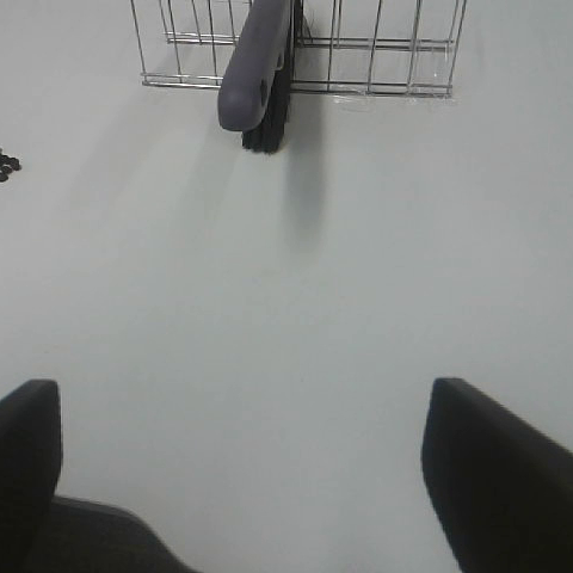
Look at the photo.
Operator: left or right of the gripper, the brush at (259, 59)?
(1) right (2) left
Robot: (1)
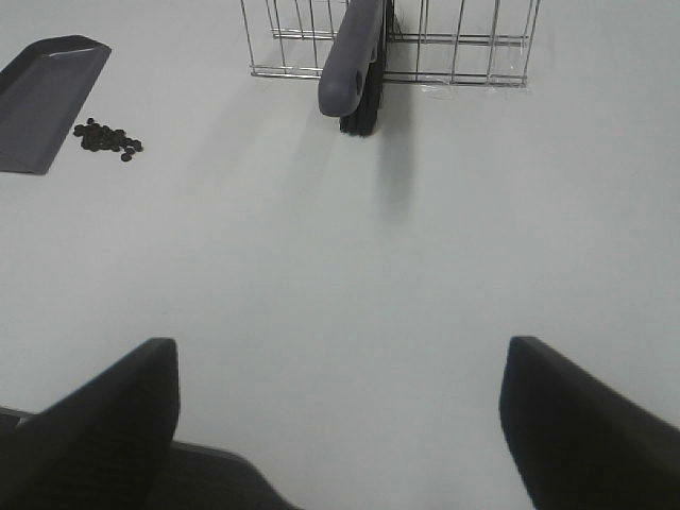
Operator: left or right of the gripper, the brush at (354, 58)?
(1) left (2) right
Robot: (2)
